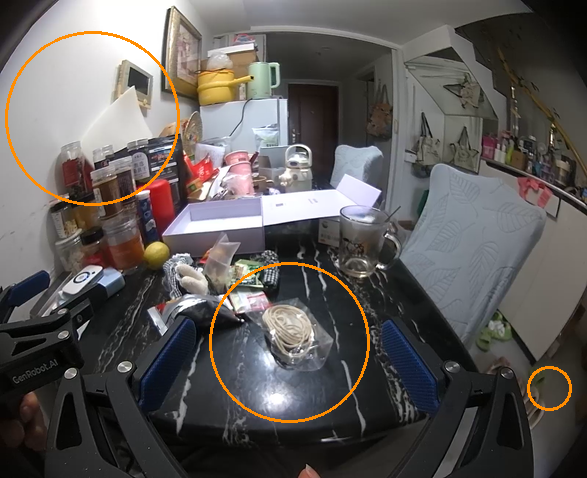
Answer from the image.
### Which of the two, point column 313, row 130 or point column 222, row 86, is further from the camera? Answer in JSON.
{"value": "point column 313, row 130"}

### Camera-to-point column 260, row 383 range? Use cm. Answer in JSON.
{"value_cm": 21.8}

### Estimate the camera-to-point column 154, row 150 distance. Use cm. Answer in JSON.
{"value_cm": 51.5}

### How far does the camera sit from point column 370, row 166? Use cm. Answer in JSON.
{"value_cm": 69.3}

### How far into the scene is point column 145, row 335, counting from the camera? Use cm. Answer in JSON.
{"value_cm": 26.6}

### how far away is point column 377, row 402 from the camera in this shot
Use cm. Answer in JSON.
{"value_cm": 18.8}

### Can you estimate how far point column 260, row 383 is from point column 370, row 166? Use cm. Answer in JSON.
{"value_cm": 71.1}

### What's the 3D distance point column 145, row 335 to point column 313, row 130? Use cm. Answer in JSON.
{"value_cm": 418.1}

